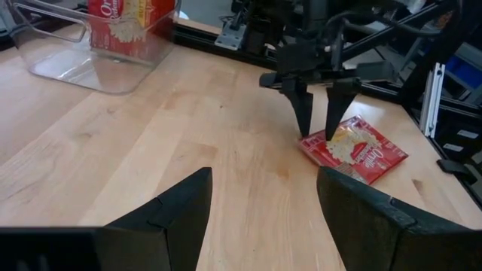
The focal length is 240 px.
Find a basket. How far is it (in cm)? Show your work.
Position in the image: (72, 53)
Opposite edges: (16, 47), (172, 47)
Size in the image = 172 - 16 = 156 px
Physical size ≈ 24.1 cm
Depth = focal length × physical size / size in the image = 240 × 24.1 / 156 = 37.1 cm
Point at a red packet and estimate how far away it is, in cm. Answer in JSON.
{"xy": [360, 153], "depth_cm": 34.0}
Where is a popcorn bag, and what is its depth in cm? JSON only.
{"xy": [132, 37], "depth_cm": 35.8}
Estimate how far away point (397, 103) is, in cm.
54.5
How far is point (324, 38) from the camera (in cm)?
29.1
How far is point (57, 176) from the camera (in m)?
0.228
